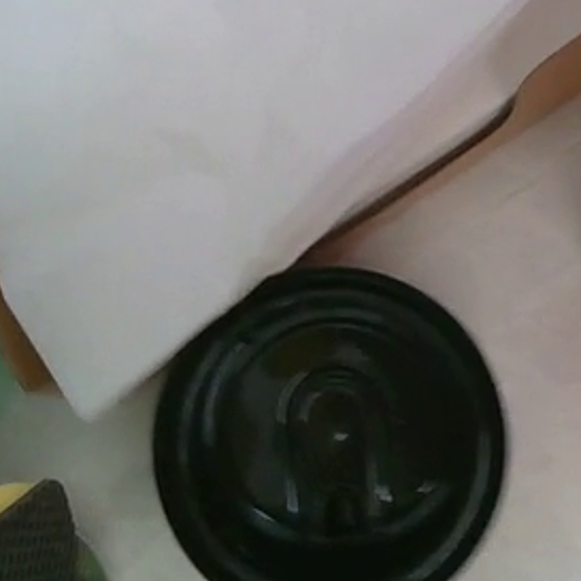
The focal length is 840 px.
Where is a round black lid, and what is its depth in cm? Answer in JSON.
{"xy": [328, 475], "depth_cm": 22.5}
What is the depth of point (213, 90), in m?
0.220
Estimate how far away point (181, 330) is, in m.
0.193
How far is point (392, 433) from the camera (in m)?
0.227
